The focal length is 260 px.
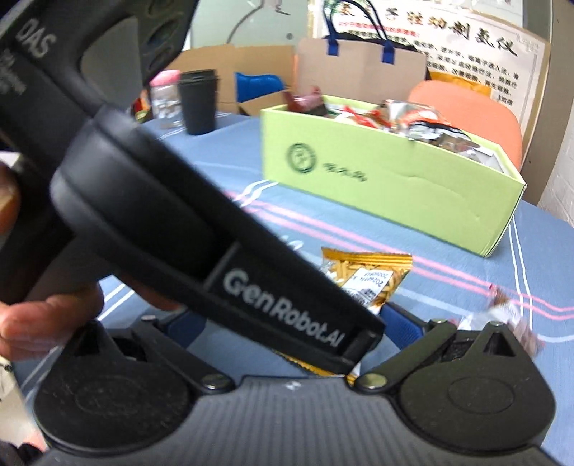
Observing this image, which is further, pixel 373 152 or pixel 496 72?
pixel 496 72

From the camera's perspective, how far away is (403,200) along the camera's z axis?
0.809 ft

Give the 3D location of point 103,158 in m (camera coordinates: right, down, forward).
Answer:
(-0.030, -0.013, 0.032)

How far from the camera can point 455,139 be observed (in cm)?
22.2

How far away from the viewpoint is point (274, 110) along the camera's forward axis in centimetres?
28.5

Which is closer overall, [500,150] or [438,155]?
[438,155]

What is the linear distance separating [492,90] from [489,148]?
0.715 metres

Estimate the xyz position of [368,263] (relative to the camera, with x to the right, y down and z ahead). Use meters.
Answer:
(0.043, 0.015, 0.157)

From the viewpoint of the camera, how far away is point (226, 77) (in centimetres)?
54.3

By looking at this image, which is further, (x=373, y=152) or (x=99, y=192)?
(x=373, y=152)

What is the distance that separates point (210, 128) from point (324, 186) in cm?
31.5

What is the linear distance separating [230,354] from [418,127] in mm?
243

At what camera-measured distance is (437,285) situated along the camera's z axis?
7.85 inches

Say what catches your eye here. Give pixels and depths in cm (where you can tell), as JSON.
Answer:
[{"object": "orange chair", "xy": [474, 115], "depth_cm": 52.7}, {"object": "paper bag", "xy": [359, 68], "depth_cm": 69.3}, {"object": "clear jar", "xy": [163, 97]}, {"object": "black cup", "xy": [197, 102], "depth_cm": 42.2}]

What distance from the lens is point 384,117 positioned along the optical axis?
0.901 ft

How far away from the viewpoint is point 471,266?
0.714 ft

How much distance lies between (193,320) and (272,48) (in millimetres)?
936

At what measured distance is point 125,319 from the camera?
161mm
